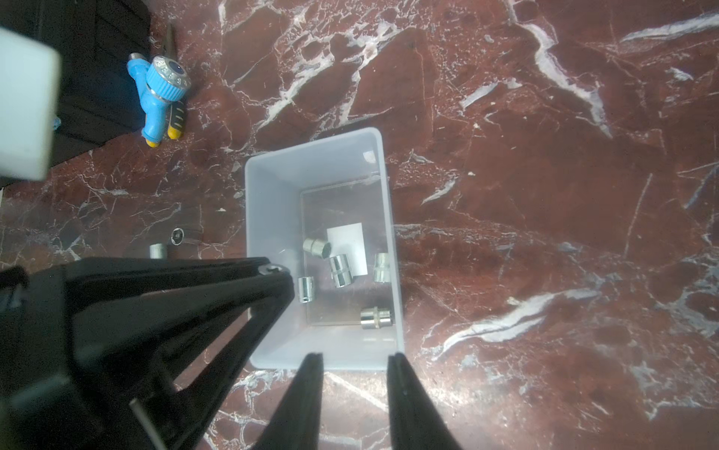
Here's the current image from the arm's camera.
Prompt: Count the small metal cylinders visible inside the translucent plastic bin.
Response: There are five small metal cylinders visible in the bin.

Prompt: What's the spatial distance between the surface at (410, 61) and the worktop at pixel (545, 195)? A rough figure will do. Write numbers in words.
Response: Seventeen centimetres.

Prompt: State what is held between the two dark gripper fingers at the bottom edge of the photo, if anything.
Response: Nothing visible

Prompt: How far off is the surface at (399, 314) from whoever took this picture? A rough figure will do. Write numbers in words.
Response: Fifteen centimetres.

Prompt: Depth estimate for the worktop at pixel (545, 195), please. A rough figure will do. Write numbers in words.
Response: Twenty centimetres.

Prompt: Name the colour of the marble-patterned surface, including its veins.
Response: Reddish-brown with whitish veins

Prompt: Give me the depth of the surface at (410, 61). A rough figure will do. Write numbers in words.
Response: Twenty-five centimetres.

